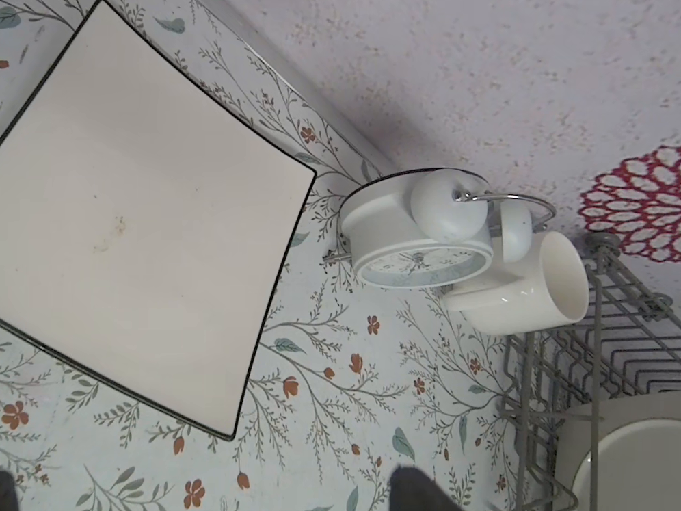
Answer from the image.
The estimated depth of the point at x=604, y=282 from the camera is 0.602 meters.
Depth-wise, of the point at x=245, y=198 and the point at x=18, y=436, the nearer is the point at x=18, y=436.
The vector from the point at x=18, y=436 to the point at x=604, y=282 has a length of 0.595 meters.
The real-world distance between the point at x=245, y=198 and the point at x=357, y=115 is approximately 0.193 meters.
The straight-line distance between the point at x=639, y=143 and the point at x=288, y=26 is 0.311 meters.
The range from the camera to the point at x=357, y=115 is 0.494 meters.
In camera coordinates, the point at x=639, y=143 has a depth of 0.459 meters.
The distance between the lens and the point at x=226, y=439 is 0.284 meters.
